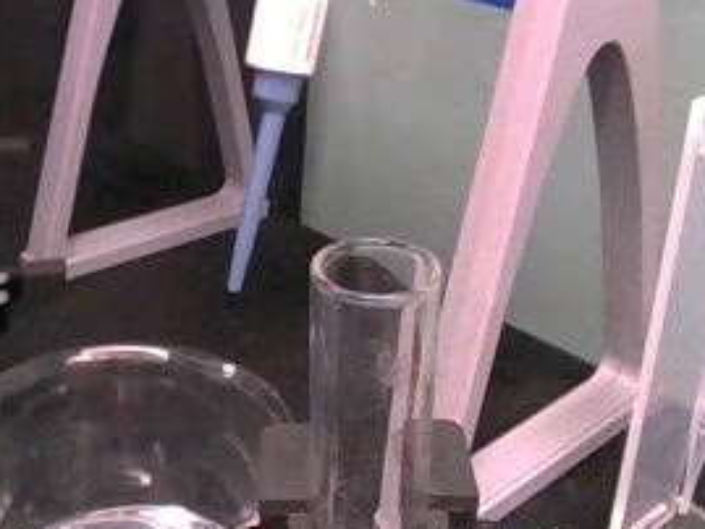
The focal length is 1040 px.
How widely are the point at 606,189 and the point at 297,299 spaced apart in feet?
0.683

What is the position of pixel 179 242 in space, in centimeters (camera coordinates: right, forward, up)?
(-10.7, 63.8, 1.4)

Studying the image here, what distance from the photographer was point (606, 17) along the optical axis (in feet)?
1.192

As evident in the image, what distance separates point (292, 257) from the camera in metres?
0.629

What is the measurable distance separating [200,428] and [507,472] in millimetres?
176

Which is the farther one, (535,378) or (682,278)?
(535,378)

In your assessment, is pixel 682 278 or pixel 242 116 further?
pixel 242 116

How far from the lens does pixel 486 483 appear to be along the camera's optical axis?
441 mm

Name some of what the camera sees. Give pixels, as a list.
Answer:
- glass (378, 373)

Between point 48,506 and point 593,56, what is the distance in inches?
9.25

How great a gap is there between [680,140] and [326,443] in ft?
2.314

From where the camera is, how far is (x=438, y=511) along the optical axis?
0.153 meters

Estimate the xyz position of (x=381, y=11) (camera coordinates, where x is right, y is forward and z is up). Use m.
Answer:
(0.027, 0.960, 0.239)

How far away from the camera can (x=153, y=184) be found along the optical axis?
0.713 m

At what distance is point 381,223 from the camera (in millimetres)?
1060

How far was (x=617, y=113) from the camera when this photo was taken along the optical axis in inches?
16.10

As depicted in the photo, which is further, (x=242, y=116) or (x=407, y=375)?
(x=242, y=116)

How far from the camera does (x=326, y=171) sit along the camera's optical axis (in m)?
1.091
